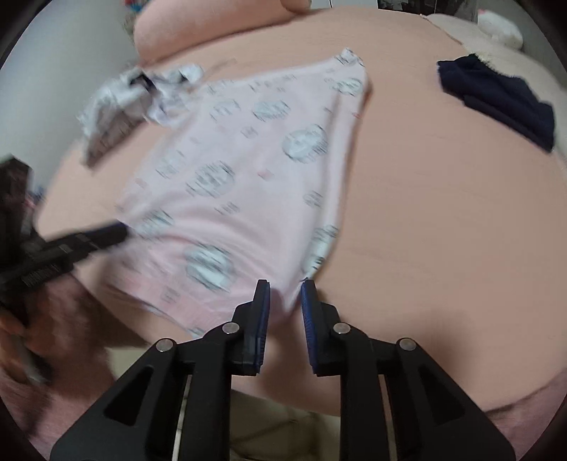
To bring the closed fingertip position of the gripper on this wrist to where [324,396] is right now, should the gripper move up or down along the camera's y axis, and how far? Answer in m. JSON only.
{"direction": "down", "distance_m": 0.053}

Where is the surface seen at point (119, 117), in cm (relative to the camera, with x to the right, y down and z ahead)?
(-30.8, -22.0, 28.8)

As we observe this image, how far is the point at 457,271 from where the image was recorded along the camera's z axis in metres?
0.099

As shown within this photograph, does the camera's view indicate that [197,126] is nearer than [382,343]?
No

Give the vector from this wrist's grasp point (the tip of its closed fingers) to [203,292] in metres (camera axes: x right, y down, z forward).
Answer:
(-0.051, 0.002, 0.003)

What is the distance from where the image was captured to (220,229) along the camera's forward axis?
14.6 cm

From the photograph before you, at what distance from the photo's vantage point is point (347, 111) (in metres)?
0.170

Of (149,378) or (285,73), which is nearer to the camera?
(149,378)

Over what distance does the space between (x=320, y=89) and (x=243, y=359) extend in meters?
0.240

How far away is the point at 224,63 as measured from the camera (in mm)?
372

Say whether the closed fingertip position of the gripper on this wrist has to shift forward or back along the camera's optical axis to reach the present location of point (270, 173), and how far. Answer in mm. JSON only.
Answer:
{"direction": "forward", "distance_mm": 28}

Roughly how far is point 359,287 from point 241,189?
4.18 inches

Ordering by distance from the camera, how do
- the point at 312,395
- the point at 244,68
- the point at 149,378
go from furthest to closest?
the point at 244,68
the point at 312,395
the point at 149,378

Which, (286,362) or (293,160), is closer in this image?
(286,362)

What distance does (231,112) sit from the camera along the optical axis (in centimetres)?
22.5

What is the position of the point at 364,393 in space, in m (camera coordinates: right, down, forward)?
(0.023, 0.045, 0.045)

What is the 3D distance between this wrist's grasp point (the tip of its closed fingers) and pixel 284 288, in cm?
1.1

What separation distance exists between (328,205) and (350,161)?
0.043m

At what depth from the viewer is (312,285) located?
10.9 cm

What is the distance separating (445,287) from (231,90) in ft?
1.089

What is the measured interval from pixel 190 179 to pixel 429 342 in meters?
0.218

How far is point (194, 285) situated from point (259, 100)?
20.7cm

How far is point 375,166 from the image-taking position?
0.142 m

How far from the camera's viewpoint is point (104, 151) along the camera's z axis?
323mm

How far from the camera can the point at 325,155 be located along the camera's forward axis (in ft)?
0.495

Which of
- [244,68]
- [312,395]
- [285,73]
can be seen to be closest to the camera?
[312,395]

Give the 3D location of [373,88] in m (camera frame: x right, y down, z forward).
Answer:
(0.103, -0.161, 0.189)
